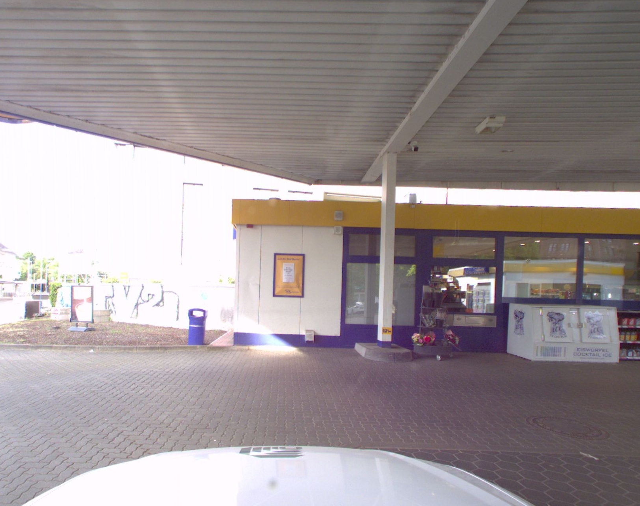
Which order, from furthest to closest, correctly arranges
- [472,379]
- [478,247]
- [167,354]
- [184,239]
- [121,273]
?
[184,239] > [121,273] > [478,247] > [167,354] > [472,379]

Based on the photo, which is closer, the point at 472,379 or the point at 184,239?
the point at 472,379

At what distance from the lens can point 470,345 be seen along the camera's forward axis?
9.66 meters

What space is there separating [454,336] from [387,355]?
1.69 meters

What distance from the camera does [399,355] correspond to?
794 cm

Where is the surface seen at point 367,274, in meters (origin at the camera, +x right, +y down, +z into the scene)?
(1.10, 0.55, 9.67)

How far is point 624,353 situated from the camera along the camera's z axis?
953 centimetres

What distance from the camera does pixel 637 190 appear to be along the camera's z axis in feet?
40.0

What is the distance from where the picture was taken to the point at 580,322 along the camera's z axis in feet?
29.7

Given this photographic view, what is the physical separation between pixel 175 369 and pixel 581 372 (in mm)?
7670

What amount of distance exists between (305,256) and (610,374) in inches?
249

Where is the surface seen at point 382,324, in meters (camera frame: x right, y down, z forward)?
(1.31, 1.55, 8.54)

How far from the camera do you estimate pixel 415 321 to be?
31.4 feet

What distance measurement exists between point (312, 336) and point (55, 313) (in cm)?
1526

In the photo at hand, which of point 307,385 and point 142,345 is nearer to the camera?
point 307,385

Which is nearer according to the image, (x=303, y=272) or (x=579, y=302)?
(x=303, y=272)

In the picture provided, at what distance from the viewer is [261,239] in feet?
30.7

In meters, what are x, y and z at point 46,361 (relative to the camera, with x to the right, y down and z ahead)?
(-5.97, 2.30, 7.40)

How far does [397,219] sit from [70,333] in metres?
10.2

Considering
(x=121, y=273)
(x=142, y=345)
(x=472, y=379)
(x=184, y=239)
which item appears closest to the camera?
(x=472, y=379)

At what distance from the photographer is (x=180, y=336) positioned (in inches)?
438

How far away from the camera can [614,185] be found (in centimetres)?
1215

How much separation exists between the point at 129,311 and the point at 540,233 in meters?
15.7
